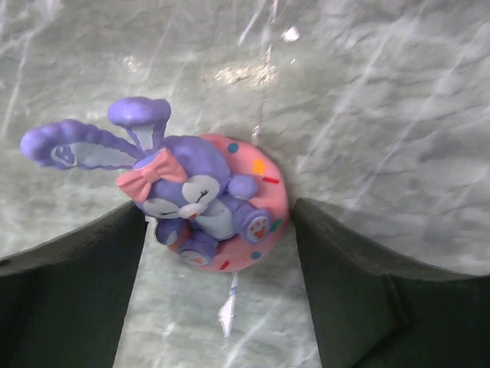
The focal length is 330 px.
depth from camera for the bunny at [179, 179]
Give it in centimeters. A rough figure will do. 11
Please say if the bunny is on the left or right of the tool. left
